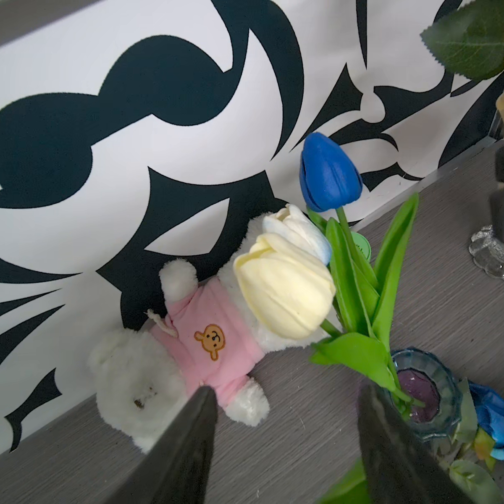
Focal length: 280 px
Drag the dark-blue bloom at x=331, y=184 horizontally toward the nearest side edge of the frame. Which of its sides is at the back, right or left?
Answer: left
After a quarter turn clockwise of the image, which of the plush toy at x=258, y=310 or the dark-blue bloom lies closer to the right edge?
Answer: the dark-blue bloom
Once the picture is rotated 180 degrees, which would have the smaller top-origin y pixel value, the plush toy or the dark-blue bloom?
Answer: the plush toy
